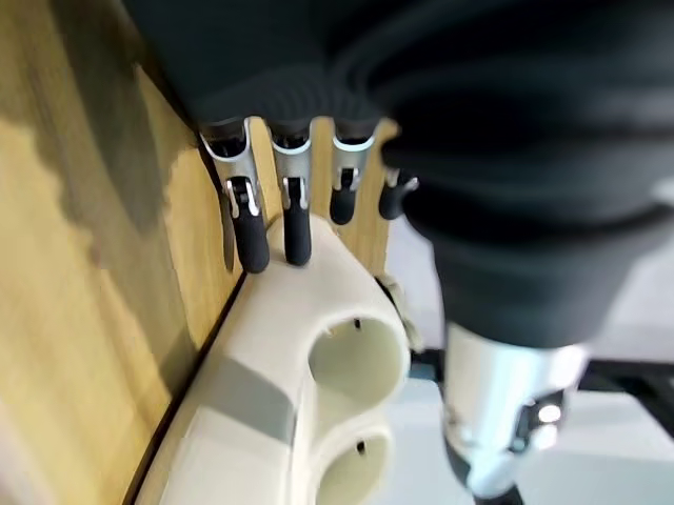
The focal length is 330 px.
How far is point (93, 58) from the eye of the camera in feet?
0.223

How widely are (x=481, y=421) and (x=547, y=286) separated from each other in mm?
39

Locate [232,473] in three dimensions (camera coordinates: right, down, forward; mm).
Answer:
(-36, 65, 106)

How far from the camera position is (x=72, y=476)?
7.4cm

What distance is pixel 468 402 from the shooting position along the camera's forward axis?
72mm

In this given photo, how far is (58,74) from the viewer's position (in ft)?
0.198

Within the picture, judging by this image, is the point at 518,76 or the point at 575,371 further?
the point at 575,371

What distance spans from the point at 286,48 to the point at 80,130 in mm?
45

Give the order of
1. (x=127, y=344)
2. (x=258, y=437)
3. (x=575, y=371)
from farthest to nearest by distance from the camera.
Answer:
1. (x=258, y=437)
2. (x=127, y=344)
3. (x=575, y=371)

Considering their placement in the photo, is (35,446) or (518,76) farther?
(35,446)

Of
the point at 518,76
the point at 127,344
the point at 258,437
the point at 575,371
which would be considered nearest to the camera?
the point at 518,76

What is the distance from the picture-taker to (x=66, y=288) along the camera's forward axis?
0.068 meters

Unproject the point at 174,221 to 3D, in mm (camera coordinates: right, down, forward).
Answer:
(-55, -16, 108)

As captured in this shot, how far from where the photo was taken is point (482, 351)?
6.3cm

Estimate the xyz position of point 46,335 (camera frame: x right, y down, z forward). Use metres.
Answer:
(-0.058, 0.012, 0.064)

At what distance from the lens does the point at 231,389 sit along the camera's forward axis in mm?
130

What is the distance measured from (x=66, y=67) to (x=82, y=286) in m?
0.043

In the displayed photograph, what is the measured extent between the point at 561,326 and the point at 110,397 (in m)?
0.104

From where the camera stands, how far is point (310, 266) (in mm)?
194

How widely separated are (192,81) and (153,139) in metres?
0.029

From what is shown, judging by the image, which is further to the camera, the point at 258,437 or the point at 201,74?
the point at 258,437

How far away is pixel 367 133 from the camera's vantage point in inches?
4.50
